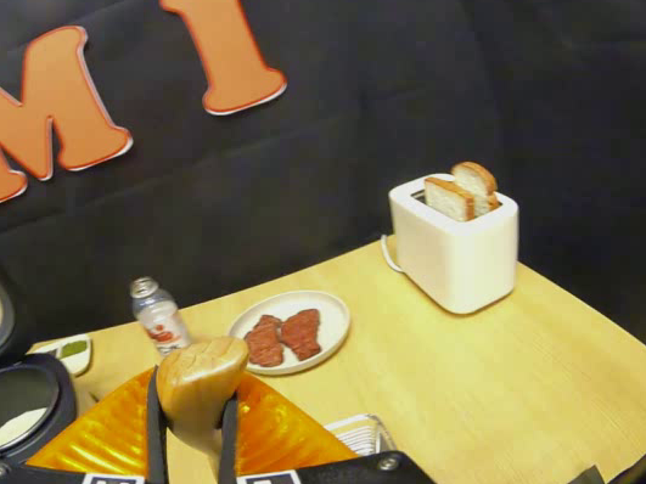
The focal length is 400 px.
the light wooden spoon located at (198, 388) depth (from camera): 10.8 cm.
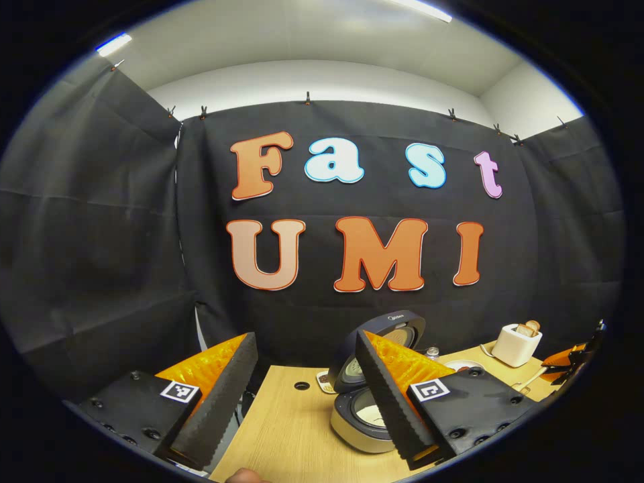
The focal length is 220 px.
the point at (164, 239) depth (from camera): 67.9 cm.
